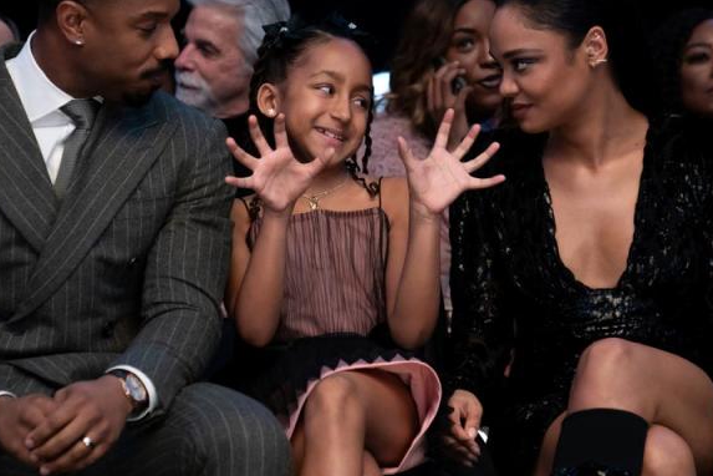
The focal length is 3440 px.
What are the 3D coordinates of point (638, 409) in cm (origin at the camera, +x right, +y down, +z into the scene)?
(51, 31, 624)

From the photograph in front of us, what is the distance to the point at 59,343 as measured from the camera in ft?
21.3

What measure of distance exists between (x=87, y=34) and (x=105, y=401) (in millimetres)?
999

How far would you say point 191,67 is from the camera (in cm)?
960

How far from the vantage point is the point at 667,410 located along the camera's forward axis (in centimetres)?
636

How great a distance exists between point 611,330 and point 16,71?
4.22 feet

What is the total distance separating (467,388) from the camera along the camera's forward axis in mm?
6861

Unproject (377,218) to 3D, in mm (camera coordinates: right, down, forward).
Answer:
(44, -40, 7139)

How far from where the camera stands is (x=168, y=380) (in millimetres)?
6181

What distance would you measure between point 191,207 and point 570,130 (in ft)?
3.17

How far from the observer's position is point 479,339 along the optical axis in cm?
701

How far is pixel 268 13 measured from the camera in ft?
32.2

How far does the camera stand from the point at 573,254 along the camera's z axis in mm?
7036

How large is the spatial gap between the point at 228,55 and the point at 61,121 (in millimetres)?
2885

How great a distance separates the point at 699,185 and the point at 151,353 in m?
1.38

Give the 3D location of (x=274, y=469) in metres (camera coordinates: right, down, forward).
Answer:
(-0.14, 0.40, 5.98)

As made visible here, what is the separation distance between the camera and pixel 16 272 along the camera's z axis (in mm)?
6428

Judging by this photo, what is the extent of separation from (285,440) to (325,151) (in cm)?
115
